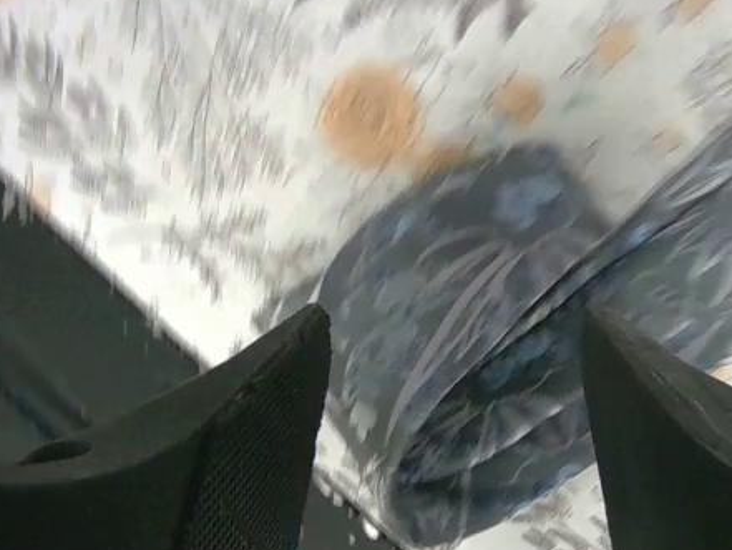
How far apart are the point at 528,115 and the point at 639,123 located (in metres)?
0.04

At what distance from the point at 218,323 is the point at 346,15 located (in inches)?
5.11

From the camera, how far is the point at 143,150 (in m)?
0.30

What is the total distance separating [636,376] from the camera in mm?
101

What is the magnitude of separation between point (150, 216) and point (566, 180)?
16.3 cm

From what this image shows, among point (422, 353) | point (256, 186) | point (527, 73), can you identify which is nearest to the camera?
point (422, 353)

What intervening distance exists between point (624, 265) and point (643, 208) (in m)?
0.02

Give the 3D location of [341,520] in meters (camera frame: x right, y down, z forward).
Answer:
(-0.008, 0.091, 0.274)

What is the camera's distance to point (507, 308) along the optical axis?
238 mm

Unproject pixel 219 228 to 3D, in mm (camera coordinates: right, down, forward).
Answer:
(-56, -18, 289)

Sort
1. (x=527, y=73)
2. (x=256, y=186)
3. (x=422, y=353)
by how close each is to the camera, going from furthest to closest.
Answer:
(x=256, y=186) → (x=527, y=73) → (x=422, y=353)

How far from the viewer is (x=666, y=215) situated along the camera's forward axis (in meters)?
0.25

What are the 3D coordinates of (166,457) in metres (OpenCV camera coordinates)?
(-0.020, 0.018, 0.077)

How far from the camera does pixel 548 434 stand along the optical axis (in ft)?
0.81

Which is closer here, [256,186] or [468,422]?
[468,422]

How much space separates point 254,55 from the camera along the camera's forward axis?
0.29m

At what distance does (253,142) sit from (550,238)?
0.12 m

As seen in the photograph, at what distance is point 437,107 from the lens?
27.3 centimetres

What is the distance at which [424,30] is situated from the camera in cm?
27.4

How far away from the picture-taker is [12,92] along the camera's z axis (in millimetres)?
309

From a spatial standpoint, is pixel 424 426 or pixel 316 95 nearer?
pixel 424 426

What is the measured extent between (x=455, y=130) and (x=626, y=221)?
73 millimetres

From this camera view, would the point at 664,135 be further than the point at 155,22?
No
